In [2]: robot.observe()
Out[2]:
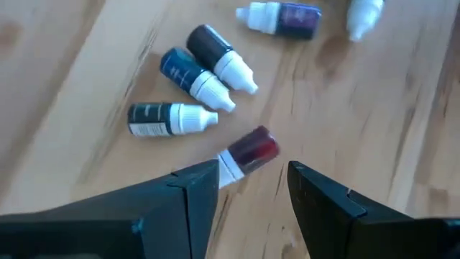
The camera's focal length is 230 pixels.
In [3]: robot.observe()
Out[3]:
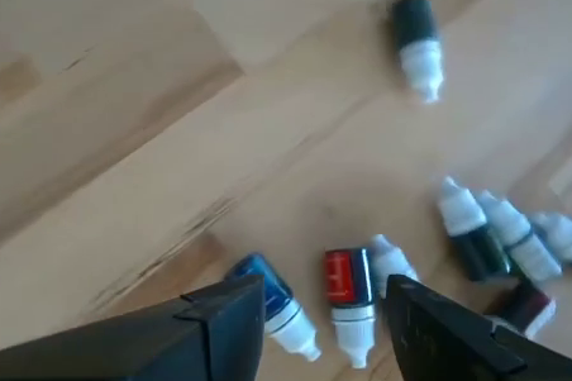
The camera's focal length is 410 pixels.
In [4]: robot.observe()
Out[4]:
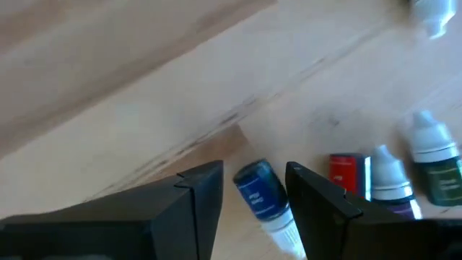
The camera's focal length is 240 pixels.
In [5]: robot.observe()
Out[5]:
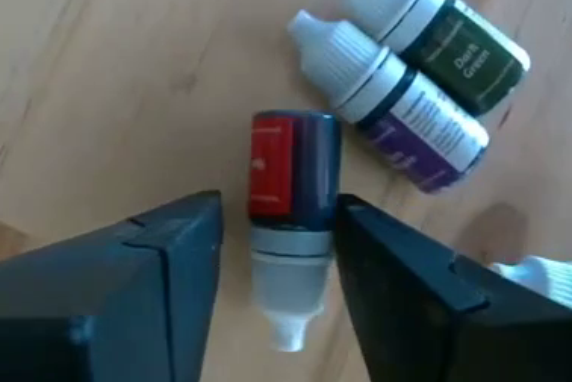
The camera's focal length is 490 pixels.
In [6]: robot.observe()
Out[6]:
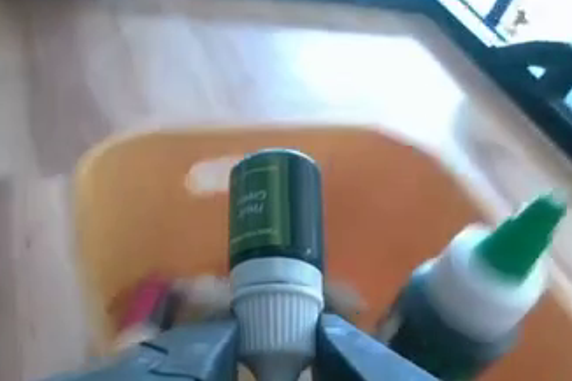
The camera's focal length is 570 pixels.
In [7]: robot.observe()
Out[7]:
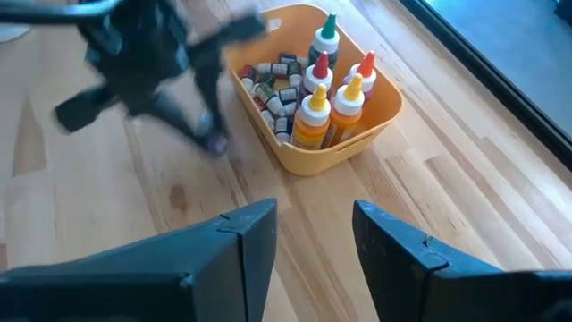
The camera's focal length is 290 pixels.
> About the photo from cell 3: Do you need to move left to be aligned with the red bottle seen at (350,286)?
no
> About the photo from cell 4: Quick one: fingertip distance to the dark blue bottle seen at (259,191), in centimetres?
1.1
